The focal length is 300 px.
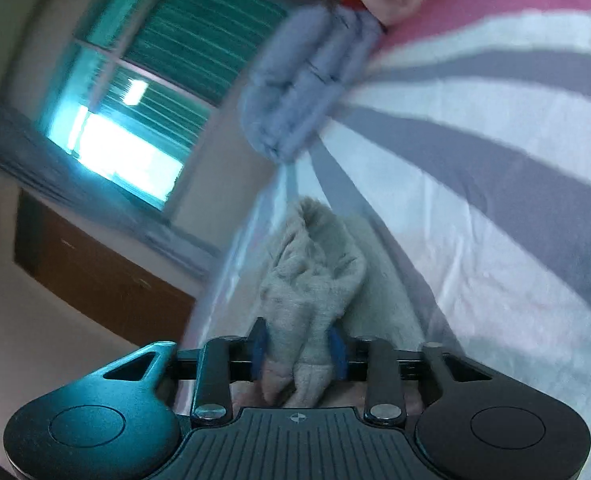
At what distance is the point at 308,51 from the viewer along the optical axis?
29.05 inches

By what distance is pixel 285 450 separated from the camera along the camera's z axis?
0.144ft

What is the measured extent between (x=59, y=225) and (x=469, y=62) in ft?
8.518

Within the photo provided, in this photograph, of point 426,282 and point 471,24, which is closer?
point 426,282

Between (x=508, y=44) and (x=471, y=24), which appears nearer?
(x=508, y=44)

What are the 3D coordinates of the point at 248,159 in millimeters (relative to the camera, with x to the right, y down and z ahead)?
(-286, -492, 1752)

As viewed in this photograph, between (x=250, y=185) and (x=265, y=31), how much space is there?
1.012 m

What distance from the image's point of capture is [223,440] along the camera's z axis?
0.046 meters

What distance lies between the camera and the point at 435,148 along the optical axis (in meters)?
0.229

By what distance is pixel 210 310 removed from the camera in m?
0.906

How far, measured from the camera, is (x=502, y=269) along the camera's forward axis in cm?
12.1

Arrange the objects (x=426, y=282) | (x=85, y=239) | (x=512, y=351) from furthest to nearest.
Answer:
(x=85, y=239)
(x=426, y=282)
(x=512, y=351)

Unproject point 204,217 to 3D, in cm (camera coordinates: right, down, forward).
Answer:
(-59.1, -14.7, 188.5)

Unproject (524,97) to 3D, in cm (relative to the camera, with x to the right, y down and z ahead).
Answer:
(16.1, -10.4, 14.6)

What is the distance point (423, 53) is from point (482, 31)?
14.5 cm

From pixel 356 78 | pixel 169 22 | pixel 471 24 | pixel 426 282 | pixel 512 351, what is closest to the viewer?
pixel 512 351

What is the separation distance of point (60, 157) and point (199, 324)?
1.709 meters

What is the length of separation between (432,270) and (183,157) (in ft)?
6.387

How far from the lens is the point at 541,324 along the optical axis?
0.087 m

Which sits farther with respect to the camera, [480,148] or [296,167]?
[296,167]

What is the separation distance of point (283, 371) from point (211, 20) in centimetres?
205.9

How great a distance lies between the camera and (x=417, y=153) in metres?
0.251

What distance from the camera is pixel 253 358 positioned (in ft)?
0.304
